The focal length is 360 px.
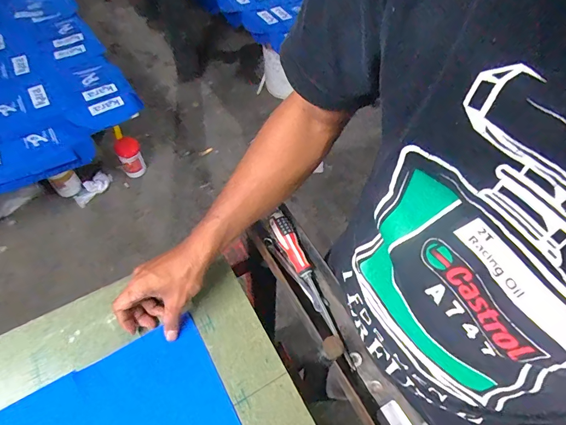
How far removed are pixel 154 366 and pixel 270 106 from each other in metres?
1.81

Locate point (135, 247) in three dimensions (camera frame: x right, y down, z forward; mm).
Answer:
(-649, 153, 1591)

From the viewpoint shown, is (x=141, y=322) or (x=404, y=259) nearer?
(x=404, y=259)

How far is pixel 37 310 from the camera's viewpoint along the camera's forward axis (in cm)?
136.5

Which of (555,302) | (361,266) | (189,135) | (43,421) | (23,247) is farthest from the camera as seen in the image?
(189,135)

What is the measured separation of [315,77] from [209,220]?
0.21 metres

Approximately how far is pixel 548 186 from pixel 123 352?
476 millimetres

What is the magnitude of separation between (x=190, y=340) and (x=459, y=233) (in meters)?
0.37

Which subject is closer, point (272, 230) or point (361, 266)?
point (361, 266)

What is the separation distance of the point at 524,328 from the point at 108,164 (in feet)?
5.16

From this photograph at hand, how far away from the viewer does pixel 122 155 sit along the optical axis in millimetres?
1496

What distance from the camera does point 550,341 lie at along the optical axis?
20.5cm

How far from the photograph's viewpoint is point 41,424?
16.82 inches

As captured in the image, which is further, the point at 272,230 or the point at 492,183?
the point at 272,230

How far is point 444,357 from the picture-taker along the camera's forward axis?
280 mm

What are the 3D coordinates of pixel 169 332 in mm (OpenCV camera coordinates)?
(-143, 152, 458)

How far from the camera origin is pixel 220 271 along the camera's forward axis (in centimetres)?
51.9

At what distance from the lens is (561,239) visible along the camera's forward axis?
0.18 m

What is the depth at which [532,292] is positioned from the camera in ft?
0.67

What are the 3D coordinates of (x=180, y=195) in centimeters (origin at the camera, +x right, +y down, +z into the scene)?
(-46.4, -7.8, 163.4)

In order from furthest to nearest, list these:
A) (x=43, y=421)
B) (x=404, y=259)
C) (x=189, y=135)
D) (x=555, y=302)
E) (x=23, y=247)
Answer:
(x=189, y=135), (x=23, y=247), (x=43, y=421), (x=404, y=259), (x=555, y=302)

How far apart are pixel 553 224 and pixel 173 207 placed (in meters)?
1.56

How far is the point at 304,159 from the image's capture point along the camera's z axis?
0.44 meters
